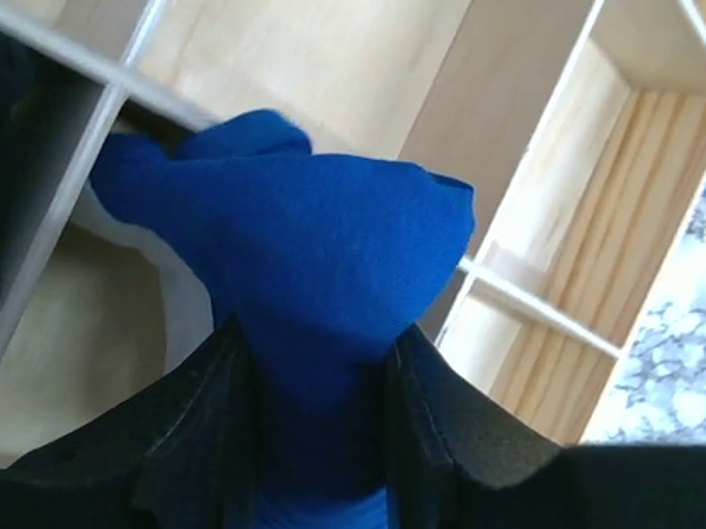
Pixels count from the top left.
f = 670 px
Let me know the depth of point (601,283).
Answer: Approximately 10.7 inches
Point (58,177) or point (546,334): which one is nearer the camera?
Answer: Point (58,177)
the depth at point (11,51)?
Answer: Approximately 3.7 inches
Find which of point (281,383) and point (533,41) lies farther from the camera.
Answer: Point (533,41)
